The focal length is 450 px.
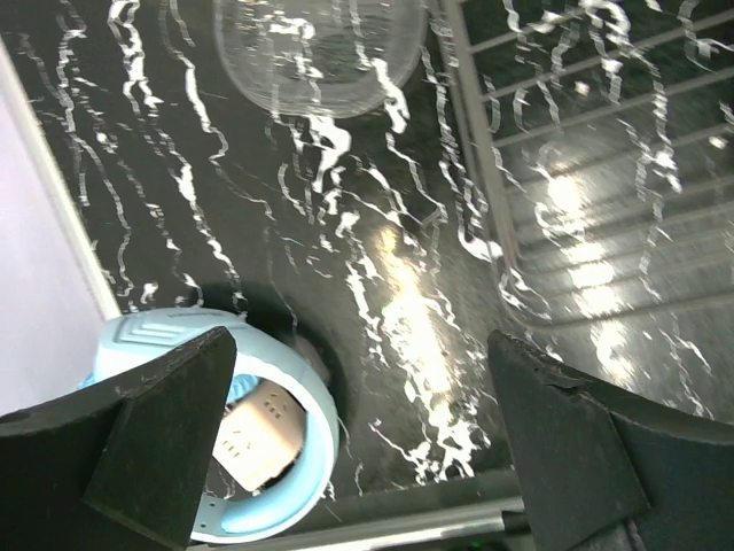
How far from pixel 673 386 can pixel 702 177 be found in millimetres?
145

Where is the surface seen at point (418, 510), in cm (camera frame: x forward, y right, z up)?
(38.8, 4.3, -20.1)

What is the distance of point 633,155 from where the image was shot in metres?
0.290

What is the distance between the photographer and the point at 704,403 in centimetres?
31.4

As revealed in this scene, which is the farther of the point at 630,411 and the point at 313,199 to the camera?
the point at 313,199

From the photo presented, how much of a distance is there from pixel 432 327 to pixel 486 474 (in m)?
0.131

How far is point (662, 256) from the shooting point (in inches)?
11.80

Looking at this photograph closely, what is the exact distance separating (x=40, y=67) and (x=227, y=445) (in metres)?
0.343

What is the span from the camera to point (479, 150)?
0.309 m

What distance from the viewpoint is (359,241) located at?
1.115 feet

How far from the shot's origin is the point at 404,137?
31.7 cm

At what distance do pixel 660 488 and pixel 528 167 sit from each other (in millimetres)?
272

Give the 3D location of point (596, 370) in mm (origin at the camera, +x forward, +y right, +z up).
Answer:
(324, 167, -66)

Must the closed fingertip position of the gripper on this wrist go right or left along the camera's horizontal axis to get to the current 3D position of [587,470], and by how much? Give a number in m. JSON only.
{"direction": "right", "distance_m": 0.043}

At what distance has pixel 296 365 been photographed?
32.6cm

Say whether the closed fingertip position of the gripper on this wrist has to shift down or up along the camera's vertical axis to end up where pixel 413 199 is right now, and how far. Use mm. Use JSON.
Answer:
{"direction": "up", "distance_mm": 78}

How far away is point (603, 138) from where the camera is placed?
292 millimetres

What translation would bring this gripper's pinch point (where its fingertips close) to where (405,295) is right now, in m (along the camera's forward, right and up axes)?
(0.192, 0.030, 0.007)

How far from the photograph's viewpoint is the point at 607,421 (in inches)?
3.07

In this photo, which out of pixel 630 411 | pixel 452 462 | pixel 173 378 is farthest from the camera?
pixel 452 462

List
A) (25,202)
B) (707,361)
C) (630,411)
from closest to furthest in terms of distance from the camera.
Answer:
1. (630,411)
2. (707,361)
3. (25,202)

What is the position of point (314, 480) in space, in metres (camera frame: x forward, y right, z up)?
(0.344, -0.042, -0.155)

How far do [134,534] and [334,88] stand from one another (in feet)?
0.983

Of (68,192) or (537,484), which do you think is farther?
(68,192)

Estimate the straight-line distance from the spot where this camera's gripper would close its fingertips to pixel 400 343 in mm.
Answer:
205

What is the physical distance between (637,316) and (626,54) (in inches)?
6.79

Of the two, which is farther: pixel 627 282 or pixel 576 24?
pixel 627 282
